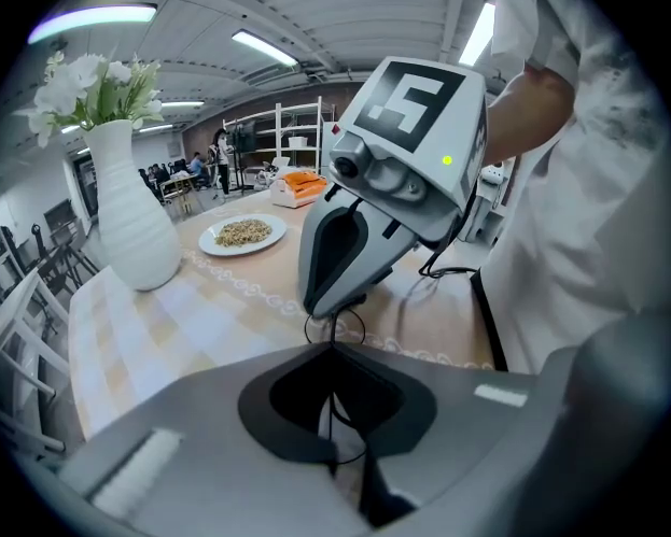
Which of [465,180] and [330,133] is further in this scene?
[330,133]

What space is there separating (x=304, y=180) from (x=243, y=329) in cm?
40.6

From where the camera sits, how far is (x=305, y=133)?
284.0 centimetres

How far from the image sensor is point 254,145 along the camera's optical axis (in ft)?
9.442

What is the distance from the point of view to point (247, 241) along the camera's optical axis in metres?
0.236

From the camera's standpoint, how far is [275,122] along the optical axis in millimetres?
2774

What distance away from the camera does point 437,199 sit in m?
0.102

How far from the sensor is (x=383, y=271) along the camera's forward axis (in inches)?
4.80

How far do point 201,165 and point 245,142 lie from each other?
1.505 metres

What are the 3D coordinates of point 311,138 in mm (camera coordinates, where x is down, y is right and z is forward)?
(-2799, -485, 2861)

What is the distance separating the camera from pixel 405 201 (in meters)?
0.108

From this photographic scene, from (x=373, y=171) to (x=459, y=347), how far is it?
0.601 ft

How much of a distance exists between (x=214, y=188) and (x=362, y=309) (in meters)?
5.186

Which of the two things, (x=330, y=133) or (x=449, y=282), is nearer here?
(x=449, y=282)

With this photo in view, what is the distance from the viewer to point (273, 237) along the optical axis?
24.8cm

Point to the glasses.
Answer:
[336,327]

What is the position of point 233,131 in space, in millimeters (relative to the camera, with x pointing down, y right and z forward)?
(-3171, -2343, 2621)

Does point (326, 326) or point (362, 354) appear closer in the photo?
point (362, 354)
